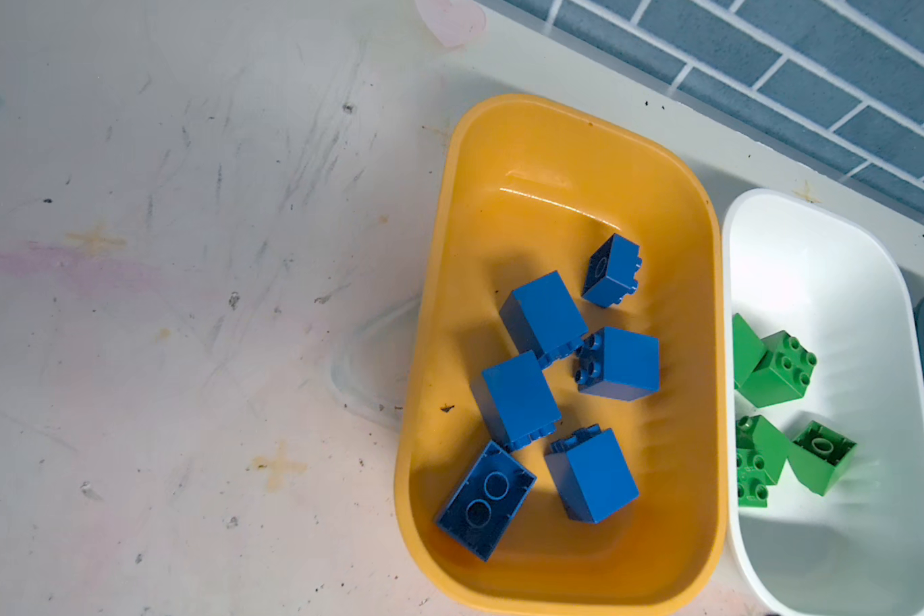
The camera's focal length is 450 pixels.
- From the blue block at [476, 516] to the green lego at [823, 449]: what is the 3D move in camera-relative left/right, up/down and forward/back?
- 23.9 cm right, then 1.9 cm up, then 8.7 cm forward
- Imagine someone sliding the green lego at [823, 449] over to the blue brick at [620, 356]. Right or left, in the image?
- left
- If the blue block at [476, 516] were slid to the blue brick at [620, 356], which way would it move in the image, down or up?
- up
